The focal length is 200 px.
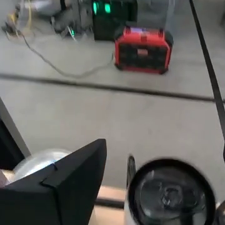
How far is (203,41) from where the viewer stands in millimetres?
2469

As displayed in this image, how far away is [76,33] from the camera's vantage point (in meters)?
2.634

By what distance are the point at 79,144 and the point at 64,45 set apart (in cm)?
143.4

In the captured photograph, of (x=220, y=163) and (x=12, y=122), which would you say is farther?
(x=220, y=163)

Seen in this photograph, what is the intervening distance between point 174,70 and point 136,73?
401 mm

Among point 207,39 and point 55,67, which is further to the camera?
point 207,39

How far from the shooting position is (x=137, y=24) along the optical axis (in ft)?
7.255

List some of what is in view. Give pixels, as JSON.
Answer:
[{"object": "tall pale slim beverage can", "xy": [45, 164]}]

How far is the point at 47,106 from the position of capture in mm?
1675

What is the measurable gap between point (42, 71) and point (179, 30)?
1821 mm

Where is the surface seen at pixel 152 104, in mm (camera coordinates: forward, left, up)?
(1624, -325, 63)

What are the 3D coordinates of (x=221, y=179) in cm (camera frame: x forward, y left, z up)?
(112.9, -65.0, -40.6)

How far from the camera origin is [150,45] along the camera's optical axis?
1.780 metres

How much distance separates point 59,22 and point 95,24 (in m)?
0.646

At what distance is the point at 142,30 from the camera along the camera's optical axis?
1843 mm

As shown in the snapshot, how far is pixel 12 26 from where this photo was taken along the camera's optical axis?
274.6 cm

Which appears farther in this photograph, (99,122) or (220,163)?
(99,122)

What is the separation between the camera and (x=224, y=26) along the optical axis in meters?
2.792
